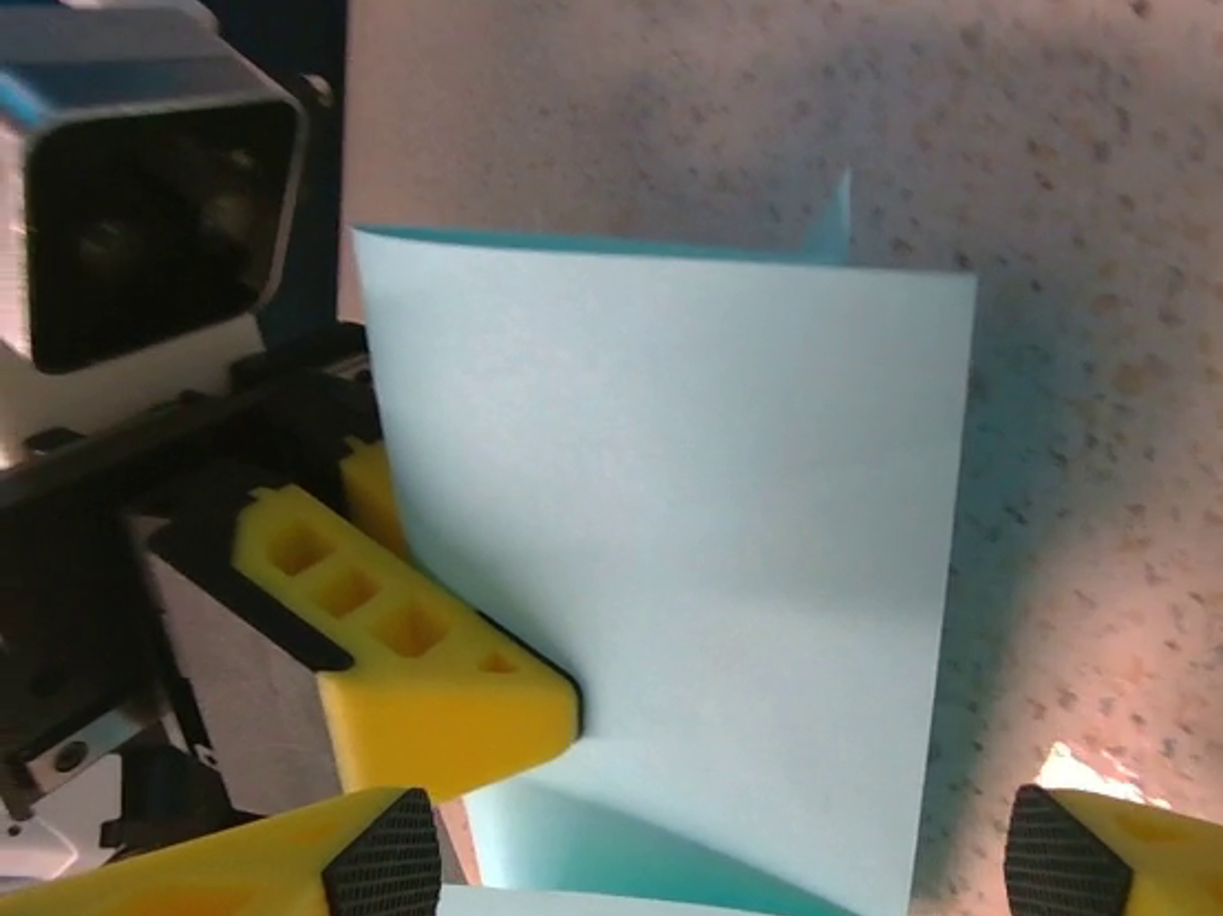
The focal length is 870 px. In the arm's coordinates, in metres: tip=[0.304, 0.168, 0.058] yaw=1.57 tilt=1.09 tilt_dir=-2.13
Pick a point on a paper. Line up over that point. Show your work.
Paper: at (674, 458)
Spot straight below the gripper: (1037, 762)
Gap right in the image ~ -0.019 m
Gap up in the image ~ 0.042 m
Image right, in the arm's axes = (cos(yaw), sin(yaw)) = (cos(1.57), sin(1.57)) = (0.001, 1.000)
Image up, in the arm's axes = (-sin(yaw), cos(yaw)) = (-1.000, 0.001)
Move = gap right * image right + gap up * image up = -0.019 * (0.001, 1.000) + 0.042 * (-1.000, 0.001) = (-0.042, -0.019) m
Target = tip + move = (0.304, 0.168) + (-0.042, -0.019) = (0.262, 0.149) m
Distance to move = sqrt((-0.042)**2 + (-0.019)**2) = 0.046 m
Lined up to begin with (within 0.02 m)? 0.046 >= 0.02, so no
